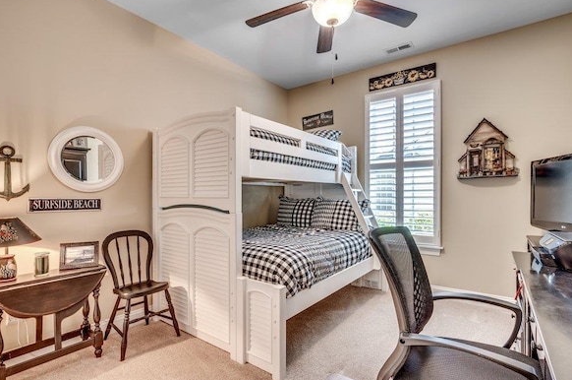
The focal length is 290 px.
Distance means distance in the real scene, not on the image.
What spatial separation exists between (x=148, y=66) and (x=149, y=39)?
0.83 ft

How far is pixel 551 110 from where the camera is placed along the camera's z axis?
275cm

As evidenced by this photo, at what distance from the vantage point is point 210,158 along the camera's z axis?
227cm

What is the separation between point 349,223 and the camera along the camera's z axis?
3.37 m

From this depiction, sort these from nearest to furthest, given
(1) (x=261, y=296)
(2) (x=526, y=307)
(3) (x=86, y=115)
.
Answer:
(2) (x=526, y=307)
(1) (x=261, y=296)
(3) (x=86, y=115)

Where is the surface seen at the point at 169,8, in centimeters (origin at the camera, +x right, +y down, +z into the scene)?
(-102, -159, 259)

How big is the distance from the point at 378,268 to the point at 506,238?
4.29ft

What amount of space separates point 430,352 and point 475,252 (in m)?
2.42

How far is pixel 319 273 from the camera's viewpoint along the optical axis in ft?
7.62

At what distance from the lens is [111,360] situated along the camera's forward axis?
2047mm

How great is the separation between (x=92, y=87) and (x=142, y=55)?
582mm

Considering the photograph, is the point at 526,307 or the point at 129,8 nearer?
the point at 526,307

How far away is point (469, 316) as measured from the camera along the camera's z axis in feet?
9.01

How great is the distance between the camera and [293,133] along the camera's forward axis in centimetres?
269

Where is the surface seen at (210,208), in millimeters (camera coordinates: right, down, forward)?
(-591, 143, 2299)

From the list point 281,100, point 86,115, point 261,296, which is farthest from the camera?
point 281,100

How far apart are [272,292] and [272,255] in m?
0.26

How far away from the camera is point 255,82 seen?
13.2 feet

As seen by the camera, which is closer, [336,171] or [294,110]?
[336,171]

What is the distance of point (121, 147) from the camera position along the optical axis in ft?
8.53

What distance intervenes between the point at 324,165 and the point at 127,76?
209cm

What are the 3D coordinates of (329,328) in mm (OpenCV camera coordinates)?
(386, 1219, 2560)

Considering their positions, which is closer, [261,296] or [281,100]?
[261,296]
